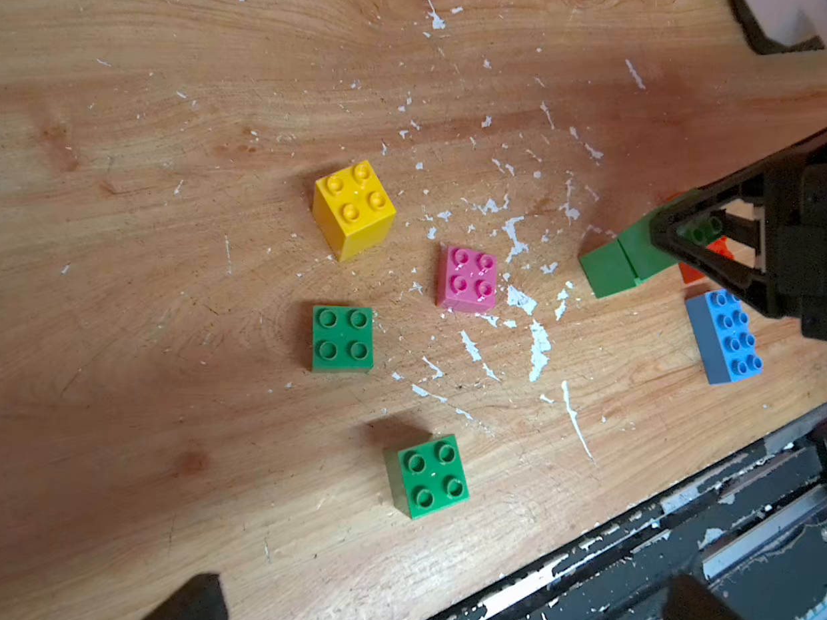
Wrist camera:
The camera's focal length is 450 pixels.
Prompt: If this photo were rotated 90 degrees counterclockwise, would the yellow cube at 355,212 be above or below the blue brick at 720,320?
Options: below | above
Response: below

Prompt: After a quarter turn counterclockwise, is the pink cube at 466,287 above or below the blue brick at 720,320?
Options: above | below
Response: below

Prompt: Hand placement for shoving the yellow cube at 355,212 toward the gripper: right or left side of it, from the camera's view?
Options: right | left
Response: left

